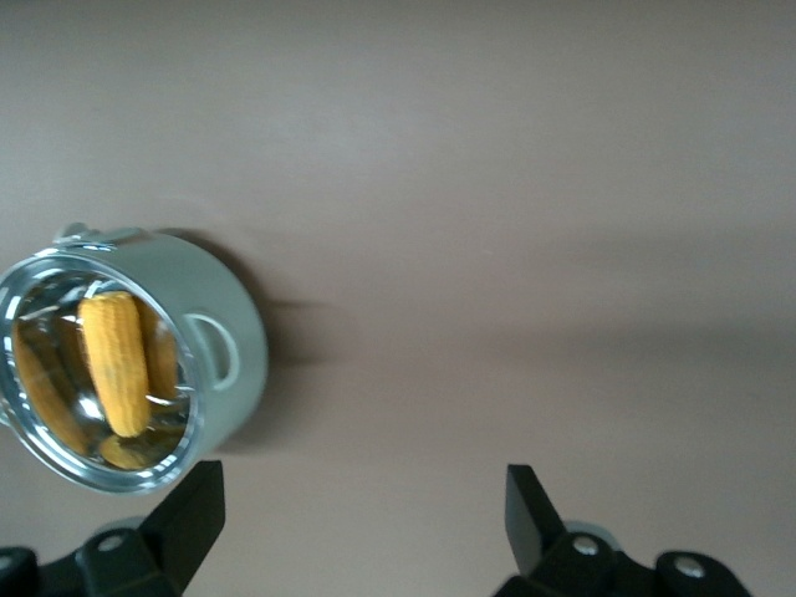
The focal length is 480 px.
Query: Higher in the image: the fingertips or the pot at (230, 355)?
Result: the pot at (230, 355)
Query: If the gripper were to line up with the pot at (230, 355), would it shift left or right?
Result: left
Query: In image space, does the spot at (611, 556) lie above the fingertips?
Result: no
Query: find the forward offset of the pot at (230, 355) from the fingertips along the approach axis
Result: 0.288 m
